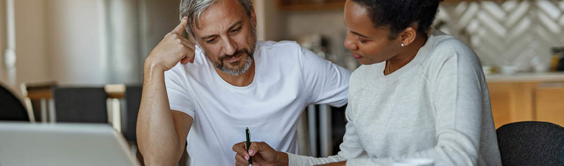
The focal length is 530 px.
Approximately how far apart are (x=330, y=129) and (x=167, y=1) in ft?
8.83

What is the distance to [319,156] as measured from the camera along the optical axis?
422 centimetres

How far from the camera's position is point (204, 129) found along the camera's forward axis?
1791mm

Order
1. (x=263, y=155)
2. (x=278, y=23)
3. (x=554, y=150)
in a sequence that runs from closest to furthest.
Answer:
(x=554, y=150) → (x=263, y=155) → (x=278, y=23)

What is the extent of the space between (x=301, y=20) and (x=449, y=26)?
1.51 m

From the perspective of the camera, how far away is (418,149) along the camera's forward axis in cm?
131

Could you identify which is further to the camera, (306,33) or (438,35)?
(306,33)

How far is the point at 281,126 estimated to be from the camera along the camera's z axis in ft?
5.96

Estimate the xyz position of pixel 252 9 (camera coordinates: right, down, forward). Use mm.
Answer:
(-100, -248, 1786)

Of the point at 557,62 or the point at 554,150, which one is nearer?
the point at 554,150

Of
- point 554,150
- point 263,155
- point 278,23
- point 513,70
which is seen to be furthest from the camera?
point 278,23

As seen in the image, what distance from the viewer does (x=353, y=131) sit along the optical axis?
60.5 inches

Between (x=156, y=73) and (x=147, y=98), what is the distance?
0.25ft

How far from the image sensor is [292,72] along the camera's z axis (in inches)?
72.4

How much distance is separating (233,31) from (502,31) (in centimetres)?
378

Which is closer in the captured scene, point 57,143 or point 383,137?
point 57,143

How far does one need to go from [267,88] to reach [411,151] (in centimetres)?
62

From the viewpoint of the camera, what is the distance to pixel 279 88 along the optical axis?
182 cm

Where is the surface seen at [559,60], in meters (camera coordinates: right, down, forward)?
(2.28, -0.19, 4.36)

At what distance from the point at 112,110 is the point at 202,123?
3.95 meters

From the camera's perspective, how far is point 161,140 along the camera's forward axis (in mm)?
1544

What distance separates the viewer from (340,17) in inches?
214

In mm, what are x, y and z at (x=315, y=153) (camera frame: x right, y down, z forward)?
(272, 572, 4297)
